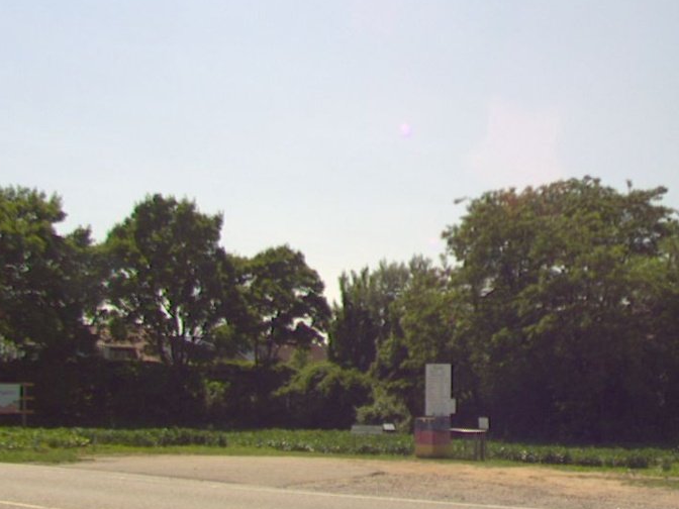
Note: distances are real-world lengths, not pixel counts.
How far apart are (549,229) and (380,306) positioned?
20965 millimetres

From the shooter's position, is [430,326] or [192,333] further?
[192,333]

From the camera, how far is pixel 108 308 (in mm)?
72763

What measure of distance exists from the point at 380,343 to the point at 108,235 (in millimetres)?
19672

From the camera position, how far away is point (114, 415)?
6703 cm

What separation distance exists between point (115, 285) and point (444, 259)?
25328 millimetres

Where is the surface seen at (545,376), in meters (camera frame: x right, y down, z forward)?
(10.79, 6.14, 51.44)

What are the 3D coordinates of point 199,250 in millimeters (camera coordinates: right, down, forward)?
(-8886, -106, 67439)

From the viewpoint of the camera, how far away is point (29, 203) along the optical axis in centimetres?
6318

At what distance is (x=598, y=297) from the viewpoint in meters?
49.3

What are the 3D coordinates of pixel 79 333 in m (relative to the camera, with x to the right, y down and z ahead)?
(-15.57, 4.78, 63.18)

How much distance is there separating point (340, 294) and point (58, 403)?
25.6 m

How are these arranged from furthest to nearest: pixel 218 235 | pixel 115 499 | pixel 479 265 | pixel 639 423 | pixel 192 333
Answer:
pixel 218 235, pixel 192 333, pixel 479 265, pixel 639 423, pixel 115 499

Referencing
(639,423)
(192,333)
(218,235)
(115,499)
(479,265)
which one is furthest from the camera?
(218,235)

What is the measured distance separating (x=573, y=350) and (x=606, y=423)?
5.60 metres

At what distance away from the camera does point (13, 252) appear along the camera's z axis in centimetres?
5848

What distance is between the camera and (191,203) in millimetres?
68726

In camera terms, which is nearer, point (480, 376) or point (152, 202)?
point (480, 376)

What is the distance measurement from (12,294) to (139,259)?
1053 cm

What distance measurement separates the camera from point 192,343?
68.8 metres

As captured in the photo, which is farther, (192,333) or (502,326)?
(192,333)

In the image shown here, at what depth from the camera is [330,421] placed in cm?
6522

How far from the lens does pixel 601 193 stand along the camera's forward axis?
54654 mm
